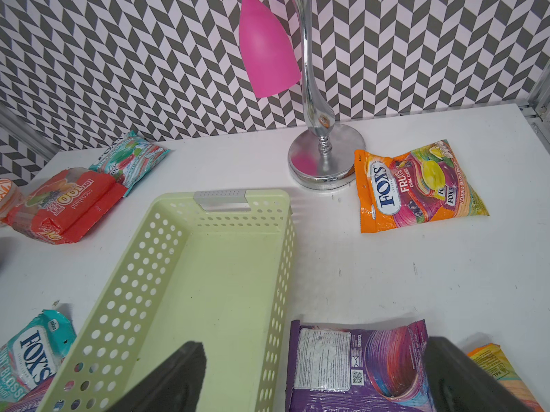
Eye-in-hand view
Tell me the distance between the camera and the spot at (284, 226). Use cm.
Approximately 28.1 centimetres.
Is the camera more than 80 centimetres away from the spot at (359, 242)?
Nope.
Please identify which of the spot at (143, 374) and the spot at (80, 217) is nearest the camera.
The spot at (143, 374).
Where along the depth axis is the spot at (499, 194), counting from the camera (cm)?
Approximately 31.4 centimetres.
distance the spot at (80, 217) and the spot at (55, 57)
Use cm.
Approximately 30.2 centimetres.
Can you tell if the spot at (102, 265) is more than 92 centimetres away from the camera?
Nope.
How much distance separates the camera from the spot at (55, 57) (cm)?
Approximately 51.6 centimetres.
